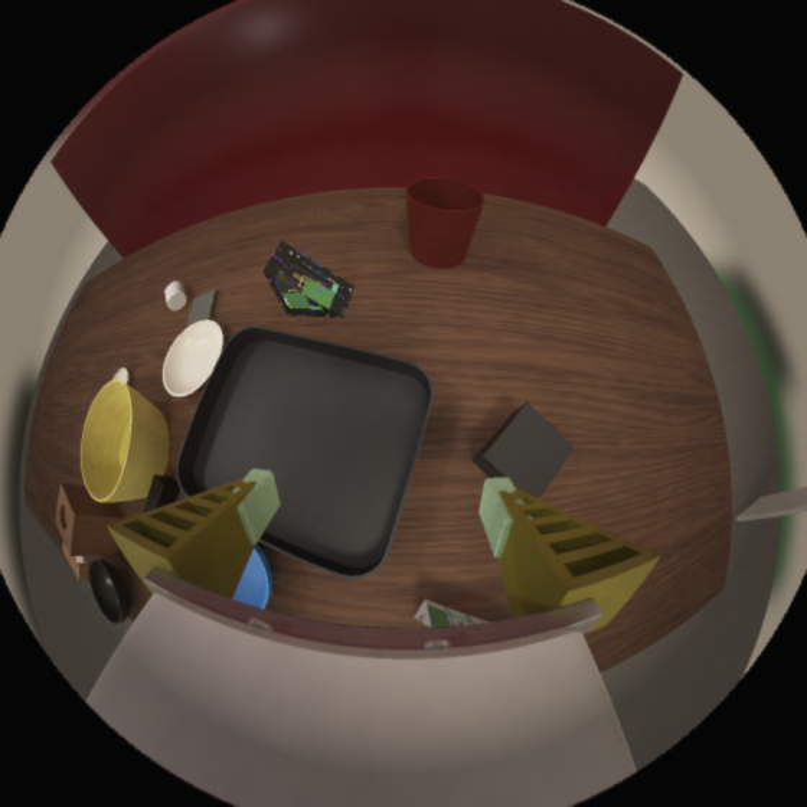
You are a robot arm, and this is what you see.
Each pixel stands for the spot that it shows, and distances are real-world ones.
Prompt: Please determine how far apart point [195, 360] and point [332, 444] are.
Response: 8 inches

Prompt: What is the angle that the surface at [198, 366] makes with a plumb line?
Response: 90 deg

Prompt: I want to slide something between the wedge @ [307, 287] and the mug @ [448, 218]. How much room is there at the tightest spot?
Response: 3 inches

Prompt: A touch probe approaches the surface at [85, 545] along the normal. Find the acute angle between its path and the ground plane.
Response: 0 deg

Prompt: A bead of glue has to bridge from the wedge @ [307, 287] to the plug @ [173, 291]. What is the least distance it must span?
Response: 7 inches

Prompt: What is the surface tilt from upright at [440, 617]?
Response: 0 deg

